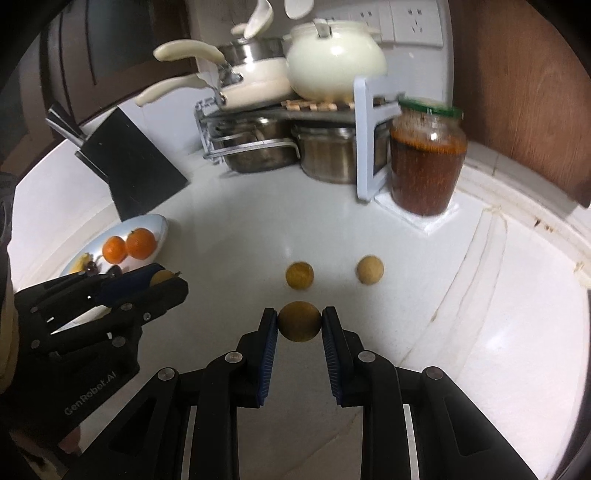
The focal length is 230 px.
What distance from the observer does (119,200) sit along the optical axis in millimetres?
332

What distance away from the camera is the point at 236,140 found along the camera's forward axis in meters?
0.38

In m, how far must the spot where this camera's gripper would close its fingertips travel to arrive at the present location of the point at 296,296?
0.09

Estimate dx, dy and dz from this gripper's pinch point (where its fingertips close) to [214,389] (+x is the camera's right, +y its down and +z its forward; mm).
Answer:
(-27, 6, -71)

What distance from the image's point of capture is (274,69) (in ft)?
1.01

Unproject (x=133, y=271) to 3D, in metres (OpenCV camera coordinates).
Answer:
(-0.115, 0.013, 0.128)

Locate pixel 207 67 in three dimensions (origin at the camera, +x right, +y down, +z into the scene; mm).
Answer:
(-232, -474, 401)

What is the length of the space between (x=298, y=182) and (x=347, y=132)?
0.412 feet

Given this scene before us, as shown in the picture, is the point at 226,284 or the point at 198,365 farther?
the point at 226,284

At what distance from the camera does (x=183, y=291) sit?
133 millimetres

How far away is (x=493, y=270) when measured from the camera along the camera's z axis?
0.19 metres

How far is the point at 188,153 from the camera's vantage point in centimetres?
49.3

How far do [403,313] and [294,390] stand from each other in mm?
113

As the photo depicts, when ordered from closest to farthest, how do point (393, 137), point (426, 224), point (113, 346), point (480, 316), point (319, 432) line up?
point (113, 346)
point (319, 432)
point (480, 316)
point (393, 137)
point (426, 224)

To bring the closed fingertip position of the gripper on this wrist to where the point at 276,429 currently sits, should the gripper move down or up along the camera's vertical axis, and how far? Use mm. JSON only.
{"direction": "down", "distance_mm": 91}

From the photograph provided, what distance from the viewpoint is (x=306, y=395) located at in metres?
0.15

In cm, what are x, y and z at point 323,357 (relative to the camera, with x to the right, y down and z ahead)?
(2.0, 8.3, 16.7)

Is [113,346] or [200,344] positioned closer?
[113,346]

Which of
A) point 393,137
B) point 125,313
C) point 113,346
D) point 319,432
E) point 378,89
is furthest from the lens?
point 393,137

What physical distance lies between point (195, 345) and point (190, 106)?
53.6cm

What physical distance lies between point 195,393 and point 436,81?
1.479 ft

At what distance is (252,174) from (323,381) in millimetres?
389

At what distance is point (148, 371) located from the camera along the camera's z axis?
0.16m

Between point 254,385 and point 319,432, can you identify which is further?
point 319,432

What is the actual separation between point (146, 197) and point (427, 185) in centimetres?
48.7

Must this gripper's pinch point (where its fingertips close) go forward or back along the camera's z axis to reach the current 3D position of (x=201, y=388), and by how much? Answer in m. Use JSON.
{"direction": "back", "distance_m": 0.071}

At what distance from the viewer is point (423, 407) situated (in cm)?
5.3
